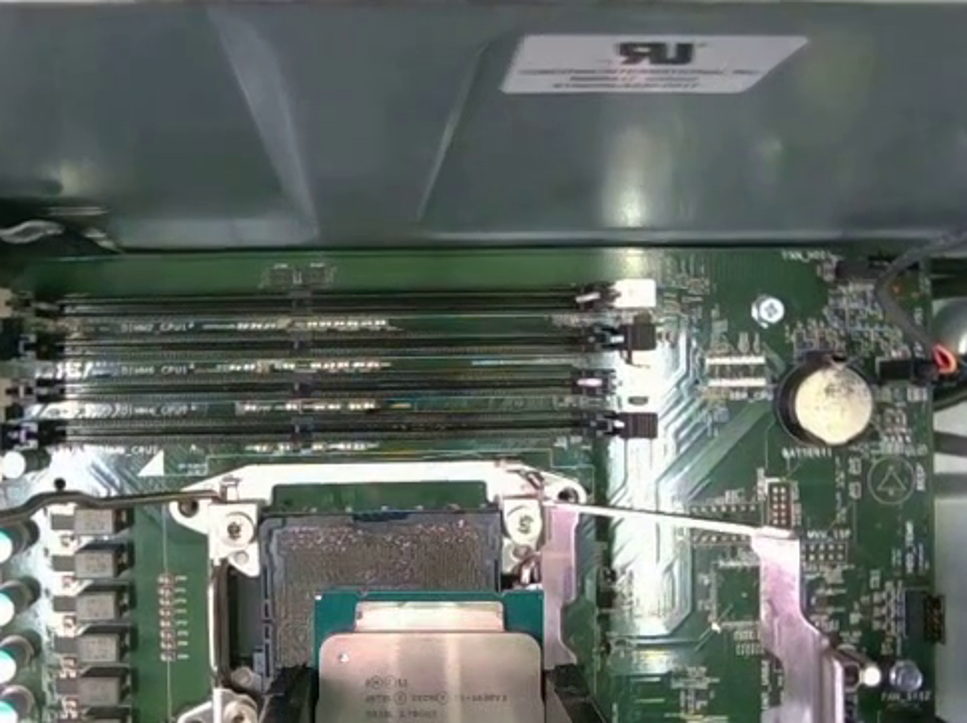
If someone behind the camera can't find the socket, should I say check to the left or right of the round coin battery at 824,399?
left
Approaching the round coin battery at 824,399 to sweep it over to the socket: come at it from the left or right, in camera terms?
right
